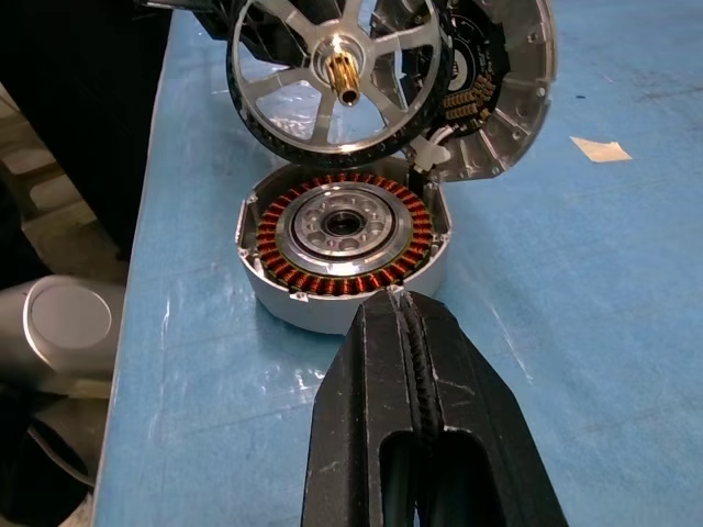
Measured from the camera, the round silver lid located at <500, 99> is 15.9 cm away.
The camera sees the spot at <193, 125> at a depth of 31.4 cm.
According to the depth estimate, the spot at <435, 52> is 16.9 cm from the camera.
